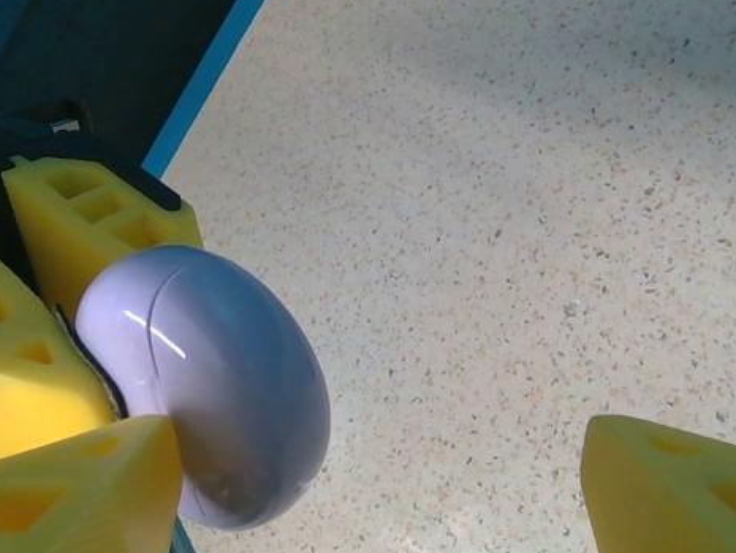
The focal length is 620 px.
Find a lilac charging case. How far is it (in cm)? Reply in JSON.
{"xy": [204, 384], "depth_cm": 9.0}
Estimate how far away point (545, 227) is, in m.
0.341
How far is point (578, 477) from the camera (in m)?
0.286
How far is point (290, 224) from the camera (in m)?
0.483
